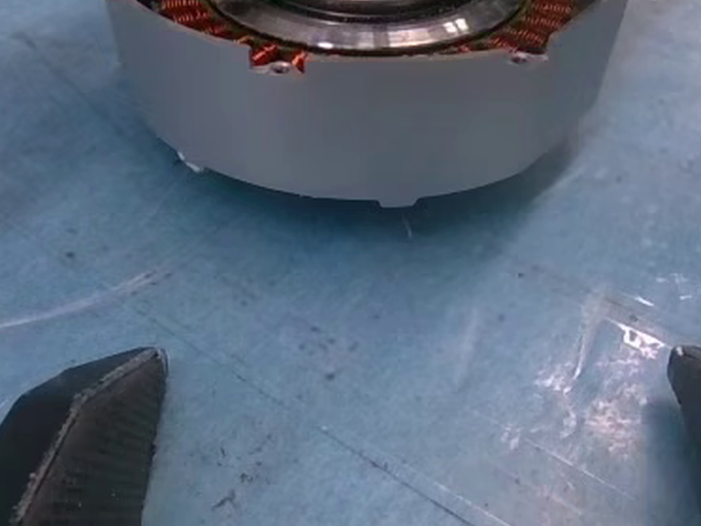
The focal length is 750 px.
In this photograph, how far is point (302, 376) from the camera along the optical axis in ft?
0.358

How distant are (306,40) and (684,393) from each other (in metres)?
0.077

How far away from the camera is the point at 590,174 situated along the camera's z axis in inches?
5.67

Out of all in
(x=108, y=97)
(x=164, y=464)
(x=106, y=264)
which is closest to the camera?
(x=164, y=464)

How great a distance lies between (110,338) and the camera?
0.372 feet

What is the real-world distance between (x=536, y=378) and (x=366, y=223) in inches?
1.63

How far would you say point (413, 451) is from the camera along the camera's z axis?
101mm

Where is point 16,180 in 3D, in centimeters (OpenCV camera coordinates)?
(-6.3, -1.6, 13.9)

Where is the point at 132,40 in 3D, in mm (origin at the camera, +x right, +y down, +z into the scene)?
(-33, -34, 115)

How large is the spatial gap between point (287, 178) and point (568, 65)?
4.6 centimetres

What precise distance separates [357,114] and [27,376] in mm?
62

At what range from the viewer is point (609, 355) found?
0.113 meters

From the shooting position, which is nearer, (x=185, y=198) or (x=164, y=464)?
(x=164, y=464)

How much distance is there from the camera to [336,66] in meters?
0.103

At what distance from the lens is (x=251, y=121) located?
4.37 inches

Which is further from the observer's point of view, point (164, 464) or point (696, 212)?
point (696, 212)

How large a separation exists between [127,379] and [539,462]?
5.6cm

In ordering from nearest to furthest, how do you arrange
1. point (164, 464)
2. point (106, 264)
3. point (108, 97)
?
point (164, 464) → point (106, 264) → point (108, 97)

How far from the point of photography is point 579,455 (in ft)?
0.331

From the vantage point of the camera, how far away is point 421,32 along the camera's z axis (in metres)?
0.122

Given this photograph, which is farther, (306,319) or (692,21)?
(692,21)

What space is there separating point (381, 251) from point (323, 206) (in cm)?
1.5

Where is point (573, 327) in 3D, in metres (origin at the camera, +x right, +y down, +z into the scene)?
(0.035, 0.010, 0.117)
